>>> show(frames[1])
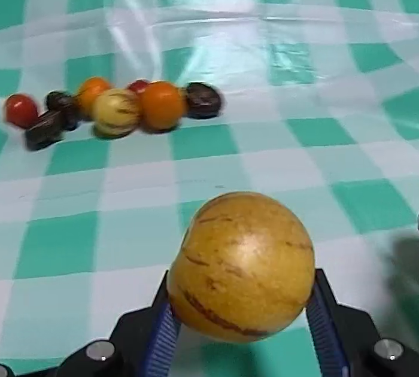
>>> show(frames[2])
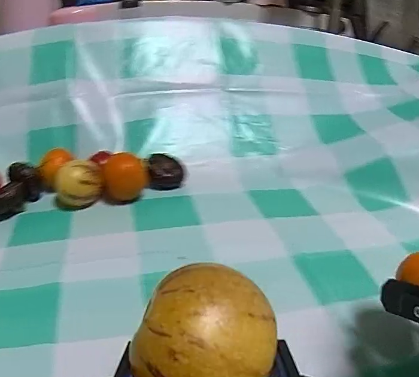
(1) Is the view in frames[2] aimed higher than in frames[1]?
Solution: yes
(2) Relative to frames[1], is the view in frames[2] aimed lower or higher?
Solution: higher
